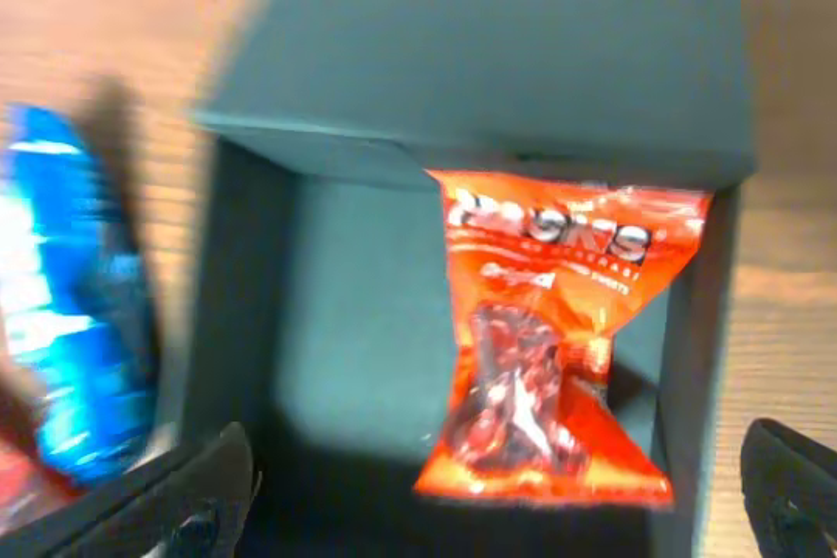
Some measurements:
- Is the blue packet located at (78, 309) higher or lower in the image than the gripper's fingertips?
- higher
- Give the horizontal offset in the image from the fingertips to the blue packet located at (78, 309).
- left by 19.7 cm
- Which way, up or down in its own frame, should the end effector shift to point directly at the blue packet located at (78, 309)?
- down
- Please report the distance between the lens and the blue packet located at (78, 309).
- 23.8 cm
